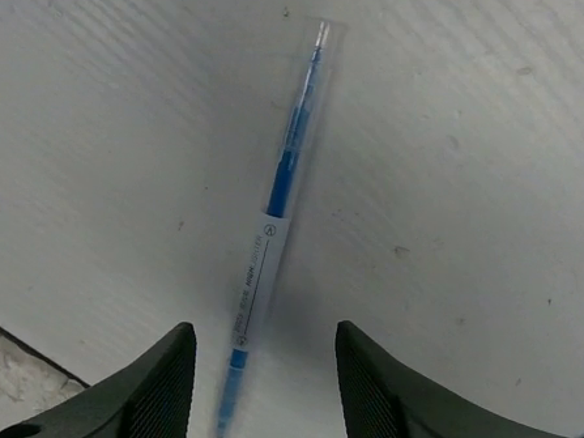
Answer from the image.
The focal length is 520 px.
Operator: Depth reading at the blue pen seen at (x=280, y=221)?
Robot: 156 mm
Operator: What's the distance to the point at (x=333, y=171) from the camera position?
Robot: 150 mm
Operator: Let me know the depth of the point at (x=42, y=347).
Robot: 179 mm
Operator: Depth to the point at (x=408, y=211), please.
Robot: 154 mm
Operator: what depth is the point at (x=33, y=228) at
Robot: 161 mm
